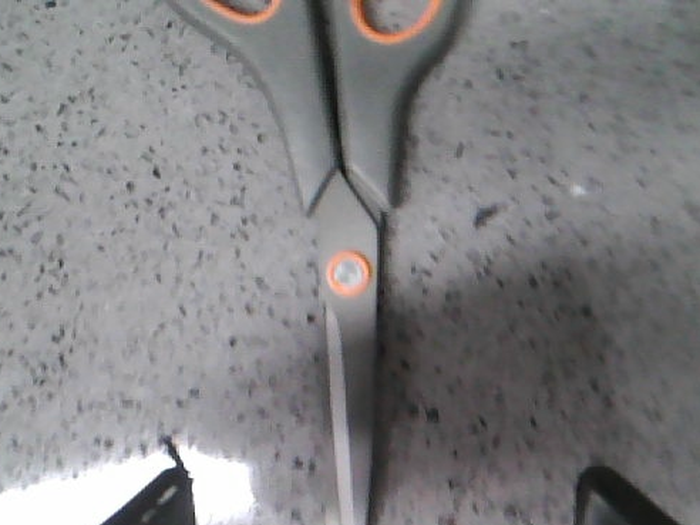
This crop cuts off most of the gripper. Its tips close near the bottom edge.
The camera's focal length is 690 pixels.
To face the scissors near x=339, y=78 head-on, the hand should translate 1.3 cm to the left and 6.8 cm up.
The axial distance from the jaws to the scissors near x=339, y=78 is 8.6 cm.
